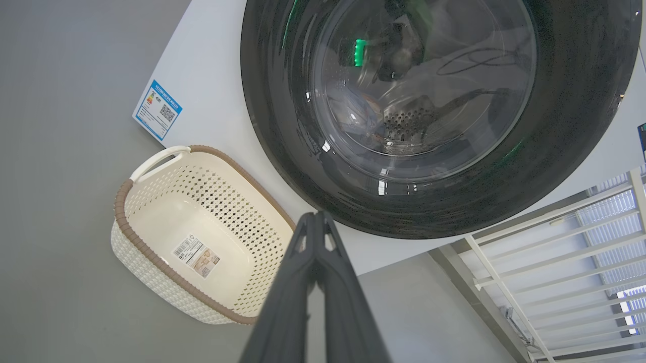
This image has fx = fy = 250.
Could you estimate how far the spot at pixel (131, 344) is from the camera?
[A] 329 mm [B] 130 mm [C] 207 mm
A
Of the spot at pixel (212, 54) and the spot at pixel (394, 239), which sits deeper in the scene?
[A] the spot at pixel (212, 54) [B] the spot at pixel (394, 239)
B
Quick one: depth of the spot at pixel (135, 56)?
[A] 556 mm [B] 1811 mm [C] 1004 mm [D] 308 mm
A
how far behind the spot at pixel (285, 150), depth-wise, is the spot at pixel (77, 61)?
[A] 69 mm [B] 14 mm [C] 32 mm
A
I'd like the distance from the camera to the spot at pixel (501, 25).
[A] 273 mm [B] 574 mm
A
